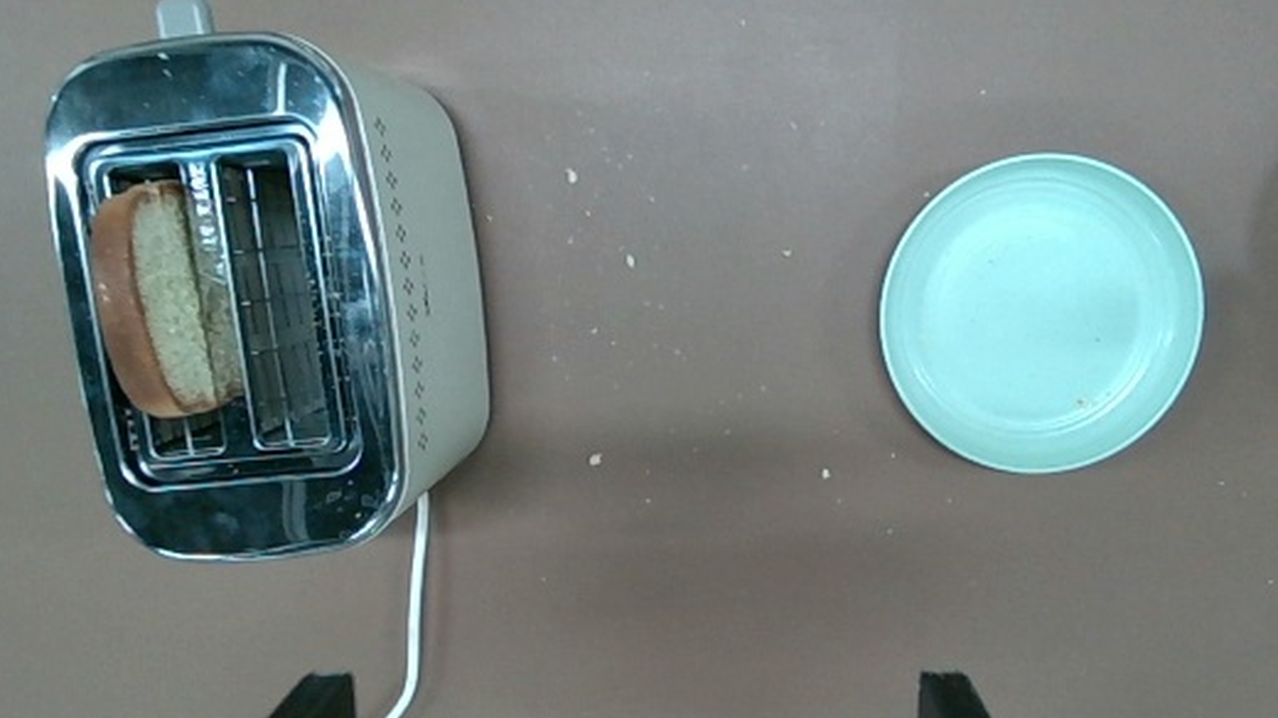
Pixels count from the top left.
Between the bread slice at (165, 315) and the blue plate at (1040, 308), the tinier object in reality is the bread slice.
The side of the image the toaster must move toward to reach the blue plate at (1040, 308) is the right.
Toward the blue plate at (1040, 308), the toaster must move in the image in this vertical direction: down.
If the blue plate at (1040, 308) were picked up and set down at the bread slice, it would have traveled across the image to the left.
